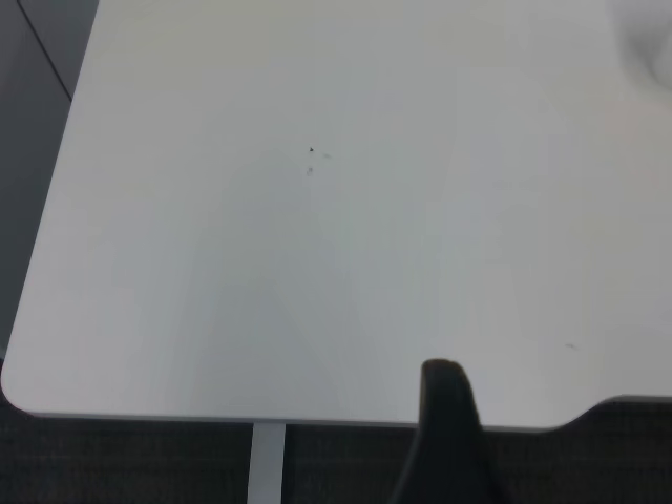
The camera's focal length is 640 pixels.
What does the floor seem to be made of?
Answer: The floor looks like dark carpet.
What's the distance to the white leg near [268, 463] from the camera position? Roughly is fine. Tell me briefly.
Answer: 1.2 m or so.
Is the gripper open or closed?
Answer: It looks open.
What distance is there between the white leg near [268, 463] and pixel [605, 350]? Roughly is fine. Tell me briefly.
Answer: About 0.9 m apart.
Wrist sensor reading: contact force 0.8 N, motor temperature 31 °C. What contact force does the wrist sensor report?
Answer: 0.8 N
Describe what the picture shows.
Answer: A mostly bare white tabletop with a few small dark marks is seen from above, with a dark floor beyond its edge and dark gripper fingers at the bottom of the view.
